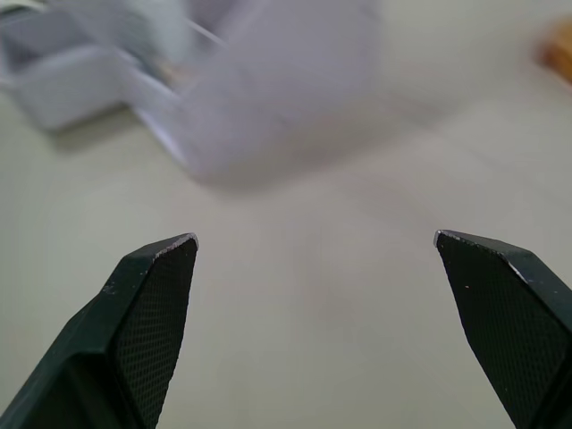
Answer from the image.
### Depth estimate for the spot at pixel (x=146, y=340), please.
~0.065 meters

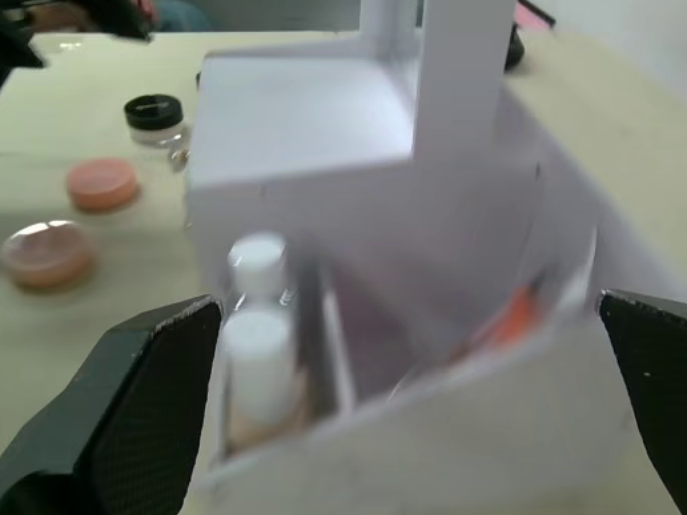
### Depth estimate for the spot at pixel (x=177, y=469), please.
~0.076 meters

